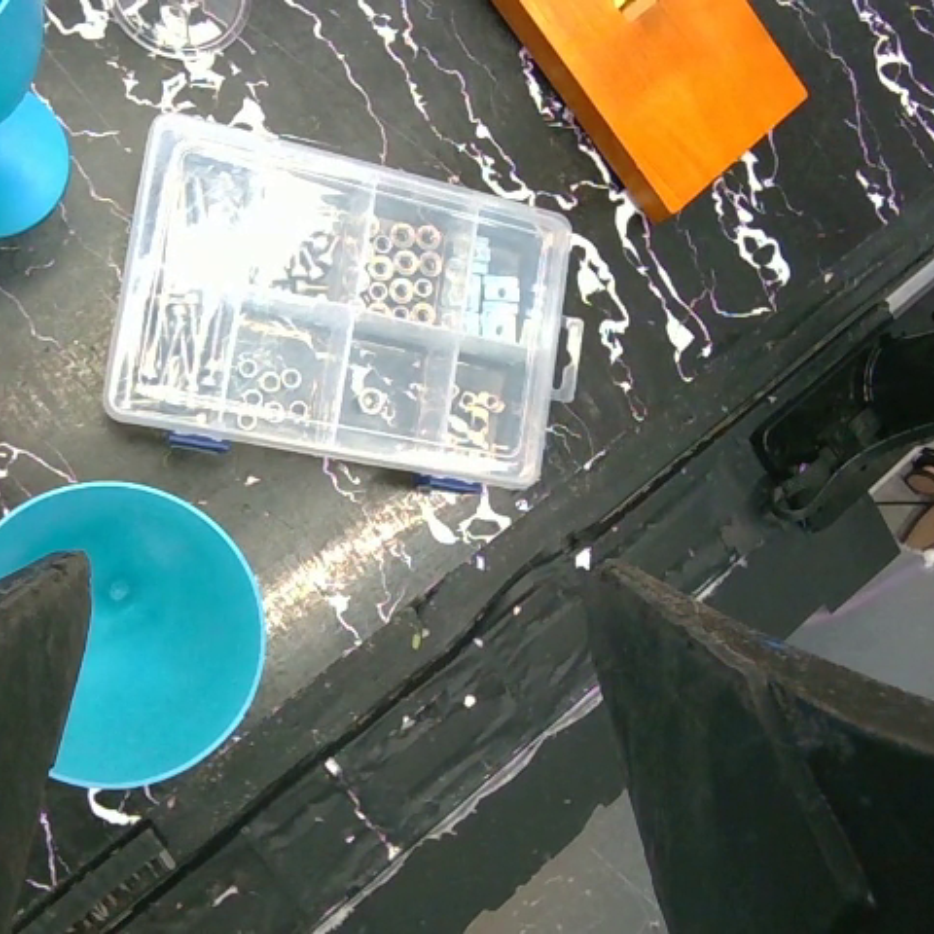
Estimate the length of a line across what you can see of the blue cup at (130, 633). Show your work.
Real size ~ 8.5 cm
Edge pixels: (53, 490), (198, 759)
Size in pixels = sqrt((198 - 53)**2 + (759 - 490)**2) = 306 px
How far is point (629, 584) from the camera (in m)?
0.13
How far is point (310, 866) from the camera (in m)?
0.41
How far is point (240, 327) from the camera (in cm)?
36.7
